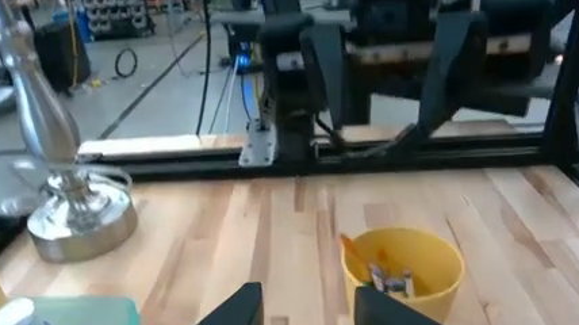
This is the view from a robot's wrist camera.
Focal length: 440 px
The forward distance from the fingertips along the gripper's pointing direction to the yellow cup is 21.1 centimetres.
In this image, the yellow cup sits on the gripper's right.
